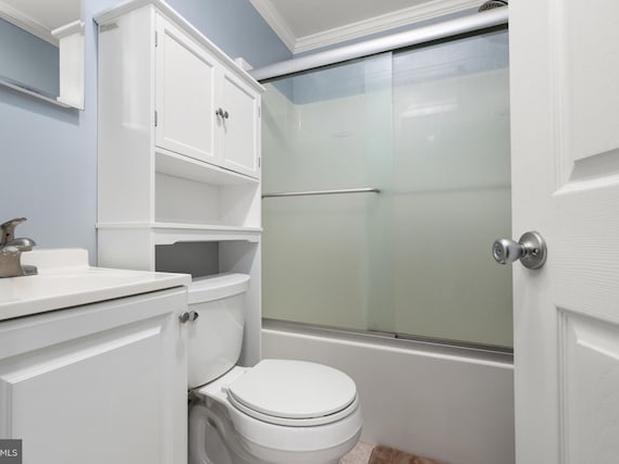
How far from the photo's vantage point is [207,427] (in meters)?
1.08

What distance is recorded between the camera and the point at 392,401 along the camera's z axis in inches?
54.2

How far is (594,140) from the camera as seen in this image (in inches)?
16.0

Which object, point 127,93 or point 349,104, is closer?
point 127,93

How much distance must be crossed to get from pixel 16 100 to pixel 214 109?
1.91 ft

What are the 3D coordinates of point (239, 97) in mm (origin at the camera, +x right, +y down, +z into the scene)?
(-304, -585, 1343)

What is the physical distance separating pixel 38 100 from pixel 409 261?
151 cm

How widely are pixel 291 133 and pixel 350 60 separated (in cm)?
47

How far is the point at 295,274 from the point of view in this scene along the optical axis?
1.73 meters

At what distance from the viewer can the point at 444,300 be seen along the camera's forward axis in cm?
147

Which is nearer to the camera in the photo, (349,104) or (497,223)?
(497,223)

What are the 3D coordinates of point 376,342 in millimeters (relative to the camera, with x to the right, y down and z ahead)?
(310, 516, 1474)

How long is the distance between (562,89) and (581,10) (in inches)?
3.8

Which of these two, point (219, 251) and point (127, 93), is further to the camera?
point (219, 251)

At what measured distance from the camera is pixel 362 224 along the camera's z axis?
5.24ft

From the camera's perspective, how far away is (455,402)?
50.5 inches

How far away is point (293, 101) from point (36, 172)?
1.27 m

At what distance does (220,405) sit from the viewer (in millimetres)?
1029

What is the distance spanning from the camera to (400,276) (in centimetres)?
153

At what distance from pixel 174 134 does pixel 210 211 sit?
535 mm

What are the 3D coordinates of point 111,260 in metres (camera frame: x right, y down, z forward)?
(-0.64, 0.09, 0.99)

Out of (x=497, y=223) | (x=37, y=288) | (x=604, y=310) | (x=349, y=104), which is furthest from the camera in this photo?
(x=349, y=104)

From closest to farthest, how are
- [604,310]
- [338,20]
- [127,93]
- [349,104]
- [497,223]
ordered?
[604,310] < [127,93] < [497,223] < [349,104] < [338,20]
